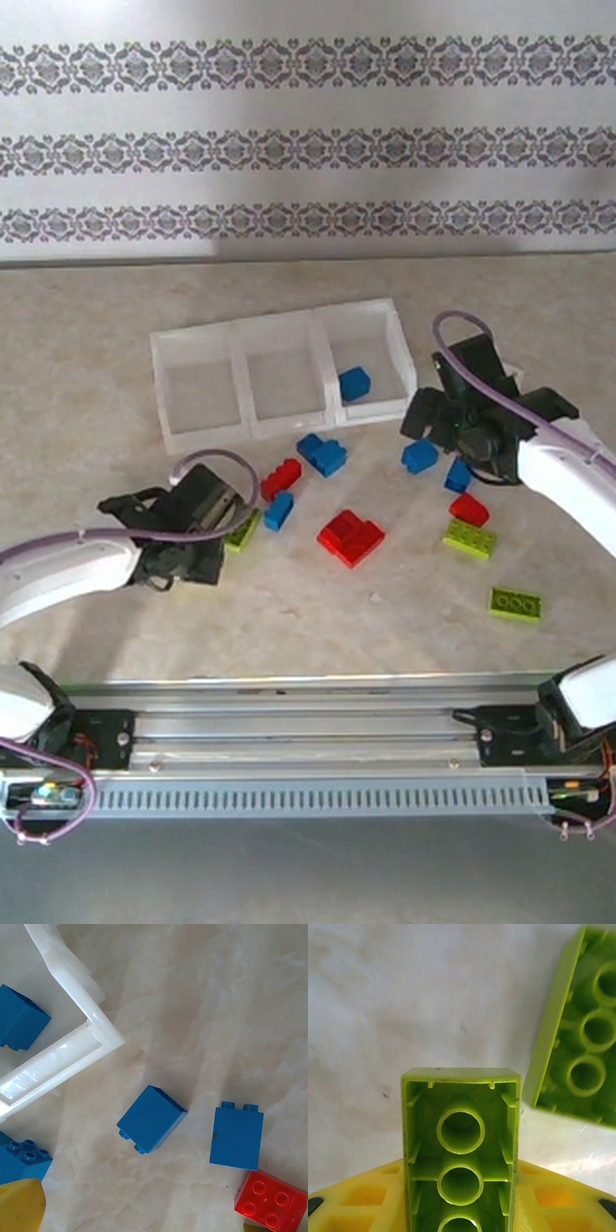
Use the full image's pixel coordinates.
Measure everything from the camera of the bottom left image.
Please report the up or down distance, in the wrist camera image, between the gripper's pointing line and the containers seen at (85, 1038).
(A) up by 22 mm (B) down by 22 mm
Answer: (A)
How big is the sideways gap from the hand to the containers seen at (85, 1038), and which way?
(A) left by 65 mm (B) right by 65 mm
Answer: (A)
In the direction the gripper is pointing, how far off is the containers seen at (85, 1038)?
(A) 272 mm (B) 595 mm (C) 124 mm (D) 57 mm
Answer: (C)
